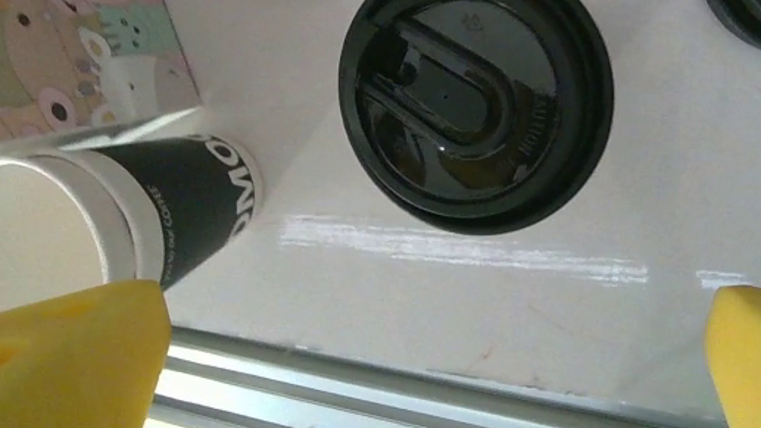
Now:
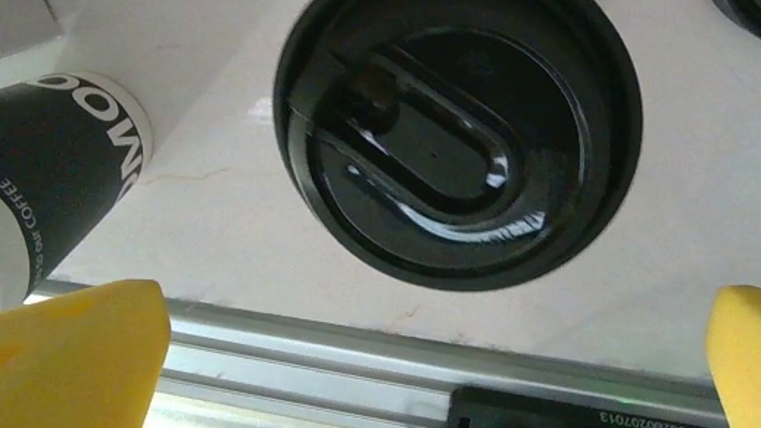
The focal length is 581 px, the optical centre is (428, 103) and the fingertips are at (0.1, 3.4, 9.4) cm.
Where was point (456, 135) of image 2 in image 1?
[461, 79]
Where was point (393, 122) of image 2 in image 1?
[416, 74]
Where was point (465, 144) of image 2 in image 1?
[468, 85]
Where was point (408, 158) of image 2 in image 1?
[428, 101]
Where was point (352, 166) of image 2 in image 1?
[387, 113]
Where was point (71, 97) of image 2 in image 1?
[204, 145]
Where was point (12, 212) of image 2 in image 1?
[157, 211]
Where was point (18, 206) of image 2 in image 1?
[161, 207]
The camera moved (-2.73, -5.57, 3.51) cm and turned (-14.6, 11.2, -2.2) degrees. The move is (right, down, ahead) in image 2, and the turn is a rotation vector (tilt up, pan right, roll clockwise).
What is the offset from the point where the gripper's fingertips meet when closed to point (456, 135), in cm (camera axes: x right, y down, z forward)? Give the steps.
Same point in image 1: (461, 79)
Lens distortion: small
With the camera's turn undone = (461, 79) rotated by (14.6, -11.2, 2.2) degrees = (349, -76)
Shift in y = -76 − 135 = -211 px
Pixels from centre = -76 − 103 = -179 px
Depth = (focal length × move down − pixels from centre × move ahead) / shift = (581 × (-5.57) − (-179) × 3.51) / (-211) = (-3236.17 − (-628.29)) / (-211) = -2607.88 / (-211) = 12.4 cm
Right of the camera = (x − centre x) × depth / focal length = (456 − 428) × 12.4 / 581 = 0.6 cm
Down from the camera = (y − centre y) × depth / focal length = (135 − 103) × 12.4 / 581 = 0.7 cm
From the fingertips = (right, down, depth) − fingertips = (0.6, 0.7, 12.4) − (0.1, 3.4, 9.4) = (0.5, -2.7, 3.0) cm
If I closed now, would that point be between the fingertips? no
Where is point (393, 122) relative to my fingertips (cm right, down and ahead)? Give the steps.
Same point in image 1: (416, 74)
Lens distortion: small
With the camera's turn undone = (416, 74) rotated by (14.6, -11.2, 2.2) degrees = (301, -86)
Shift in y = -86 − 122 = -208 px
Pixels from centre = -86 − 103 = -189 px
Depth = (focal length × move down − pixels from centre × move ahead) / shift = (581 × (-5.57) − (-189) × 3.51) / (-208) = (-3236.17 − (-663.39)) / (-208) = -2572.78 / (-208) = 12.4 cm
Right of the camera = (x − centre x) × depth / focal length = (393 − 428) × 12.4 / 581 = -0.7 cm
Down from the camera = (y − centre y) × depth / focal length = (122 − 103) × 12.4 / 581 = 0.4 cm
From the fingertips = (right, down, depth) − fingertips = (-0.7, 0.4, 12.4) − (0.1, 3.4, 9.4) = (-0.8, -3.0, 3.0) cm
If I closed now, would that point be between the fingertips? no
